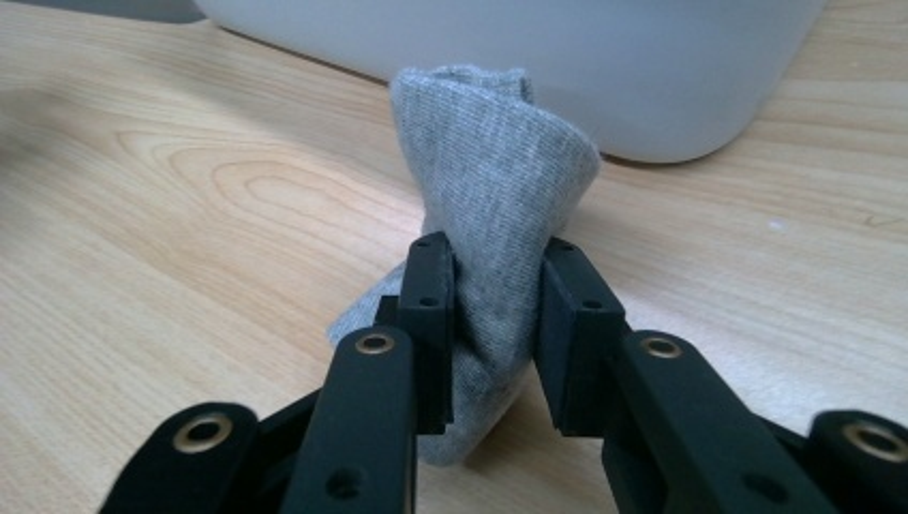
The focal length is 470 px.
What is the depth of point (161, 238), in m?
0.179
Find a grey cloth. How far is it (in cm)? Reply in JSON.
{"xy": [502, 163], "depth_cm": 7.9}
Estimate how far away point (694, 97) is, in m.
0.120
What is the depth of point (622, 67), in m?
0.120
